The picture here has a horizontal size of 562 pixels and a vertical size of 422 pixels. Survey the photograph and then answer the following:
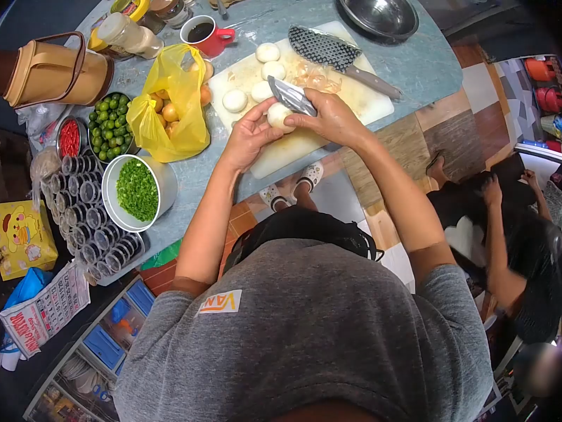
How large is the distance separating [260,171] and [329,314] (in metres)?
0.33

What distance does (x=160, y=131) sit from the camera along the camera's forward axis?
26.2cm

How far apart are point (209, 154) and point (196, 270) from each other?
0.850 feet

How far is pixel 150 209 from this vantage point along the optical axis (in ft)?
1.35

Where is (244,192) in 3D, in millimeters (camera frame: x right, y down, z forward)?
(-80, -42, 470)

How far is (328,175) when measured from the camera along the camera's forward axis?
1.23 meters

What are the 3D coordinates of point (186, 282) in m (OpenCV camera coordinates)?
(-0.143, 0.109, 0.295)

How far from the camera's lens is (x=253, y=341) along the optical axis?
0.15 m

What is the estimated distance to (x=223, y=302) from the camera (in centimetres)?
19.1

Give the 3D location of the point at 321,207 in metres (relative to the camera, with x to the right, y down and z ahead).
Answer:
(0.255, -0.024, 1.334)

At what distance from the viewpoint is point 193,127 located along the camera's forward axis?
0.35 meters

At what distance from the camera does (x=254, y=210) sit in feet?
4.25

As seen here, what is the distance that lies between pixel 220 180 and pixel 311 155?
0.20 meters

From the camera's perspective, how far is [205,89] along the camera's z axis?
0.35 meters

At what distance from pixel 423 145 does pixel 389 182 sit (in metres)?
1.22

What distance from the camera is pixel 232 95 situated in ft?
1.20
